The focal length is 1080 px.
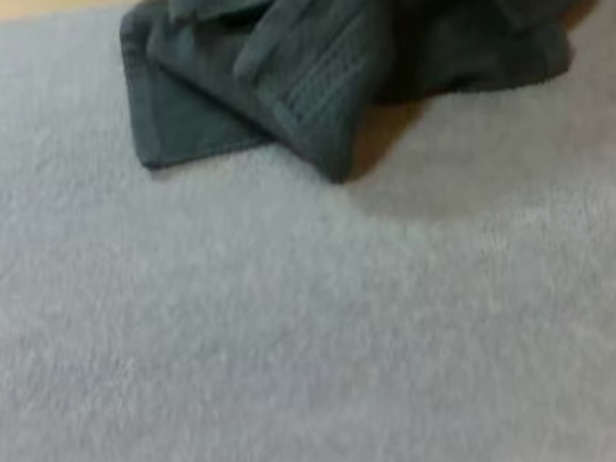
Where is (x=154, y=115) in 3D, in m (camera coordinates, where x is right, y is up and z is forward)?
(-0.091, 0.069, 0.659)

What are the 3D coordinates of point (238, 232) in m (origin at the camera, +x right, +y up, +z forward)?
(-0.036, -0.001, 0.565)

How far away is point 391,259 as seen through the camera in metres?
0.524

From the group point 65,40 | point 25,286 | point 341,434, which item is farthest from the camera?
point 65,40

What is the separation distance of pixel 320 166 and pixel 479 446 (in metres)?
0.200

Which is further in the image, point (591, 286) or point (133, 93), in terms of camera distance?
point (133, 93)

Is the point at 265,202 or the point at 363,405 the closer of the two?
the point at 363,405

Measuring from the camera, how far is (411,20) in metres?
0.611

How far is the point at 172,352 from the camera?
51.1cm

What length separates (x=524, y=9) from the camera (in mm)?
629

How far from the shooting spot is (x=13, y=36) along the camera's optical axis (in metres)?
0.774

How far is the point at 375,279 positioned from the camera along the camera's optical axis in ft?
1.692

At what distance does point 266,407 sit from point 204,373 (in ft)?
0.128

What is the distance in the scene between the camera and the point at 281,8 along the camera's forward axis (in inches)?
23.79

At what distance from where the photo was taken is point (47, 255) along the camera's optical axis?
585 mm

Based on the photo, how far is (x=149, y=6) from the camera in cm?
70.8

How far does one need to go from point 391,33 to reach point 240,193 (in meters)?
0.121

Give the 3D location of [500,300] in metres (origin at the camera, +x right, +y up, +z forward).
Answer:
(0.087, -0.031, 0.488)

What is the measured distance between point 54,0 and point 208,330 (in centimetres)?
38.0

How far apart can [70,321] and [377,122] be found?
0.199 m

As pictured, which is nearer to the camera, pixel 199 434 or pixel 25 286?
pixel 199 434

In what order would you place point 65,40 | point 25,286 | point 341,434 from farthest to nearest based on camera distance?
point 65,40 > point 25,286 > point 341,434

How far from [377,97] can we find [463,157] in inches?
2.87
